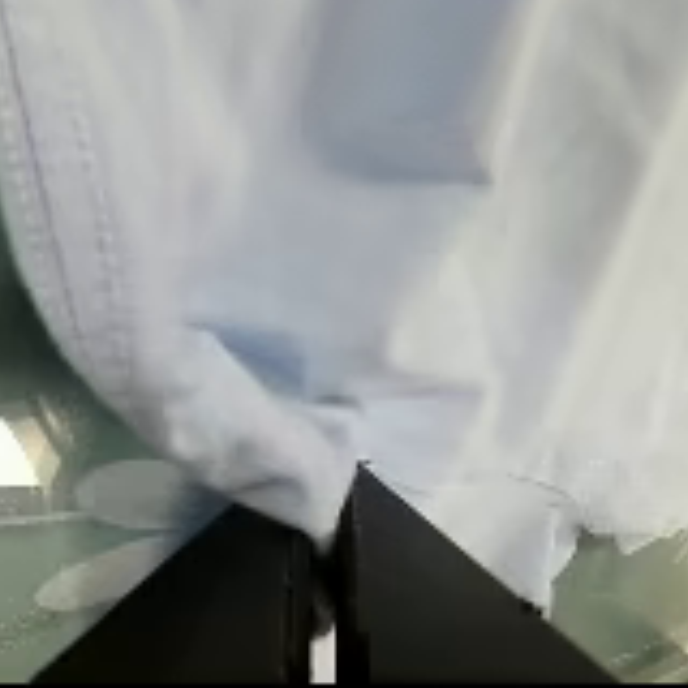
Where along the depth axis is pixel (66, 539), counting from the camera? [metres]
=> 0.173 m
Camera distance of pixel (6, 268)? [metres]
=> 0.139 m
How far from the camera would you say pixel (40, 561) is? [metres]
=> 0.171 m
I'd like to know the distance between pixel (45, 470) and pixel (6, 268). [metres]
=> 0.037 m
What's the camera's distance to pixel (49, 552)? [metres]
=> 0.171 m
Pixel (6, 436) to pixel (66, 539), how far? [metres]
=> 0.027 m
